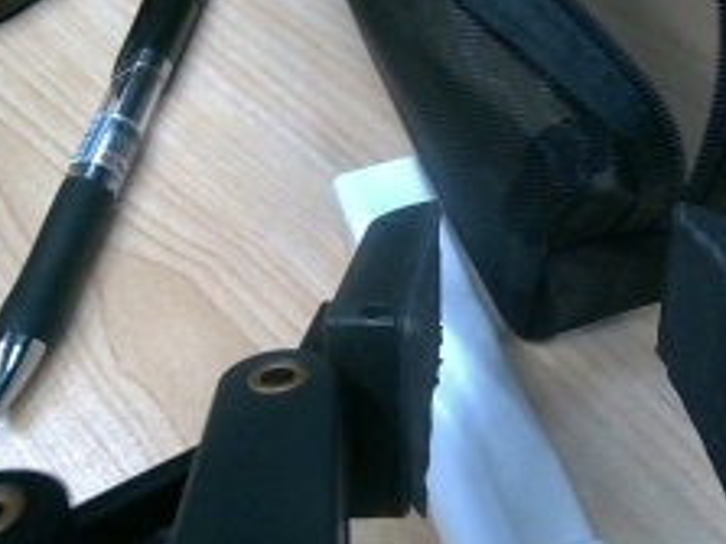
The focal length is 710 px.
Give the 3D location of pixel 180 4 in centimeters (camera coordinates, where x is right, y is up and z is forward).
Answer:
(-5.0, 7.5, 20.5)

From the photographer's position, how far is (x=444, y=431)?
0.131 metres

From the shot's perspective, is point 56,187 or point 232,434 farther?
point 56,187

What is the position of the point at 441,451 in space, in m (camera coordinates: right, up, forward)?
(0.015, -0.032, 0.129)

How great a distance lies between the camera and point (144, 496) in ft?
0.225

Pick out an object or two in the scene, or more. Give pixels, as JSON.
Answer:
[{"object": "black mesh pencil pouch", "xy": [561, 53]}]

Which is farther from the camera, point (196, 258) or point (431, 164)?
point (196, 258)

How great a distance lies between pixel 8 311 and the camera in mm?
158

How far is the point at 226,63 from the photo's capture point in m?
0.203

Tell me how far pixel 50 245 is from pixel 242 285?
41mm

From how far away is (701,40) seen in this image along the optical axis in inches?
7.66

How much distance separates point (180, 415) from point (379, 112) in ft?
0.297

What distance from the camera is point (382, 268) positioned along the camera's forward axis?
84mm

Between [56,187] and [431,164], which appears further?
[56,187]

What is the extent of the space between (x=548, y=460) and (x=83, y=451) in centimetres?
9.0

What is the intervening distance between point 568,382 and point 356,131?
0.280 feet

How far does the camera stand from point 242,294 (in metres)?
0.165

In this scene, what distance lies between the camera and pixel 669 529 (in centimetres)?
12.9
